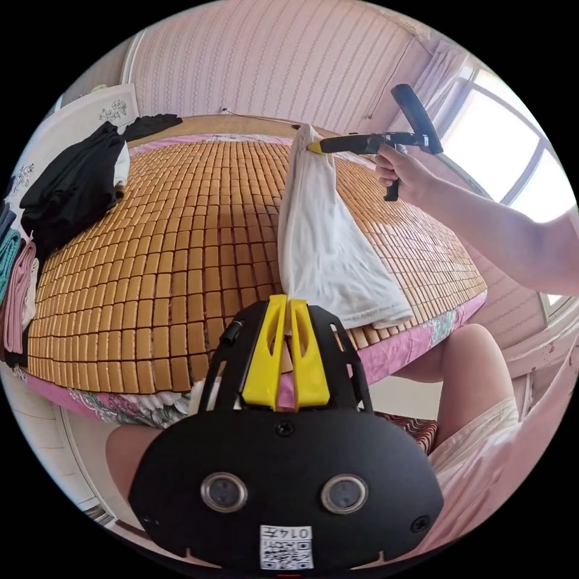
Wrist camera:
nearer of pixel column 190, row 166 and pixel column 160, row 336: pixel column 160, row 336
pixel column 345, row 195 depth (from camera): 472 millimeters
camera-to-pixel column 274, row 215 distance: 332 millimeters
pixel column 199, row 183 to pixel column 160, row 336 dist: 375 millimeters
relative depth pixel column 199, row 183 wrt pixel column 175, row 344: 158 millimeters
